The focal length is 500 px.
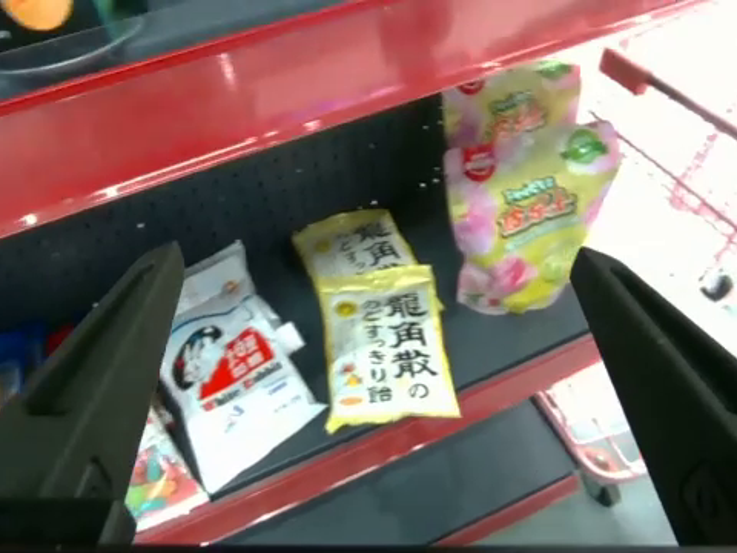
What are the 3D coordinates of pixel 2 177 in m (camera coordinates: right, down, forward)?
(-0.118, -0.032, 0.157)

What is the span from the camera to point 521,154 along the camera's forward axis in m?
0.49

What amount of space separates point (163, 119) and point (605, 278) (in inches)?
5.70

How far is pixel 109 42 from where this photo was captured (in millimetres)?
162

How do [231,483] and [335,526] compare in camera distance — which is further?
[335,526]

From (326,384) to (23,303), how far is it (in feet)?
1.19

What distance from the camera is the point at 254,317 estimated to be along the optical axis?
539 mm

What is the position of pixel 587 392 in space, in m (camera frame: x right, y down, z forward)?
(0.406, 0.218, 0.961)

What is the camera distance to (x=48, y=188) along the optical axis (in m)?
0.16

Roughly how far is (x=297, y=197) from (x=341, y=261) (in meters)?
0.10

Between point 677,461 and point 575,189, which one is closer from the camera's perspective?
point 677,461

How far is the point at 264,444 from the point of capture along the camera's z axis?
0.49 meters

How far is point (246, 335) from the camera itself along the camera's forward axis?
20.71 inches

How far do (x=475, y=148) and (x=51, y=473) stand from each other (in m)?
0.47

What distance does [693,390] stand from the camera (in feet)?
0.29

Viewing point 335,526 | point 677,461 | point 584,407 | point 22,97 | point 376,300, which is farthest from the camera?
point 584,407

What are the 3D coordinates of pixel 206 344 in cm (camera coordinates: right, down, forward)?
(-17.0, 7.2, 51.9)

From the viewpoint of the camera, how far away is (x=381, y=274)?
0.61 meters

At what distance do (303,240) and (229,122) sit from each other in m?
0.48

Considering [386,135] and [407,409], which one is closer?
[407,409]

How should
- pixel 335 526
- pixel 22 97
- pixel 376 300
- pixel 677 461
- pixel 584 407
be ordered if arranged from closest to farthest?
pixel 677 461
pixel 22 97
pixel 376 300
pixel 335 526
pixel 584 407

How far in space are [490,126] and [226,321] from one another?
36.9cm

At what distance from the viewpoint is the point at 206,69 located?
0.17 metres
